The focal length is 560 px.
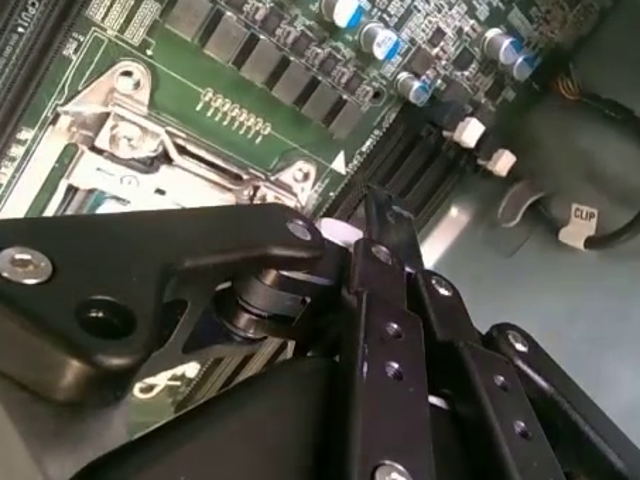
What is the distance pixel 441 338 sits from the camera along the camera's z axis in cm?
10.2

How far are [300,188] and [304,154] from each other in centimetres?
1.1

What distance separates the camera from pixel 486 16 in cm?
16.4

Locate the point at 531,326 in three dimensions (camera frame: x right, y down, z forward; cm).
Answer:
(6.8, 2.8, 17.4)

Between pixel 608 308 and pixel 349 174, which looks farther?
pixel 349 174

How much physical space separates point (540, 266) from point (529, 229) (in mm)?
14

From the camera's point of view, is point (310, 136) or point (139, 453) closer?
point (139, 453)

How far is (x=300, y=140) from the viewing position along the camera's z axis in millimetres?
165

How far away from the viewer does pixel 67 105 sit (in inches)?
5.30

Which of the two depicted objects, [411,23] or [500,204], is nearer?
[411,23]

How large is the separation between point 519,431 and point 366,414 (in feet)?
0.087

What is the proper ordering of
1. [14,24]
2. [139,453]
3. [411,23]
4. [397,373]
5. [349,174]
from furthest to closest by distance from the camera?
[349,174]
[411,23]
[14,24]
[397,373]
[139,453]

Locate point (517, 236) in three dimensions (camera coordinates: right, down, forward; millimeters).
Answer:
(68, -1, 188)

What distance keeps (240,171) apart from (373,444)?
106 mm

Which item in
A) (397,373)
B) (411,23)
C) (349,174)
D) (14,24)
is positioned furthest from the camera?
(349,174)

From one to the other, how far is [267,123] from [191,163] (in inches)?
0.94

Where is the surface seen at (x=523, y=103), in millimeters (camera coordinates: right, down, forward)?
(71, -48, 190)

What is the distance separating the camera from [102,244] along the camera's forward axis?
0.266ft

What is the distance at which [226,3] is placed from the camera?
13.5 centimetres

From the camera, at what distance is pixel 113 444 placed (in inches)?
2.61

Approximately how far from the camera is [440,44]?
0.538 ft

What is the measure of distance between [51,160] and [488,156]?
12.3 centimetres

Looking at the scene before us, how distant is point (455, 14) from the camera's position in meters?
0.160
